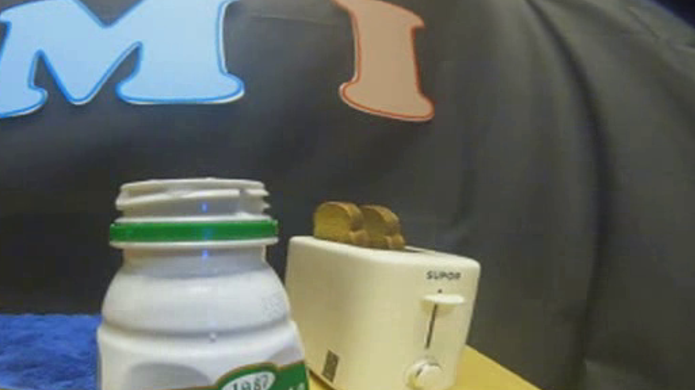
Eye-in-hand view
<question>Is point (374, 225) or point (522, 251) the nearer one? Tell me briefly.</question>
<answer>Looks like point (374, 225).</answer>
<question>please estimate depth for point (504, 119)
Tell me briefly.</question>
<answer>About 0.653 metres from the camera.</answer>
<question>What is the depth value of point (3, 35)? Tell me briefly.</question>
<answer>Somewhere near 0.462 metres.</answer>
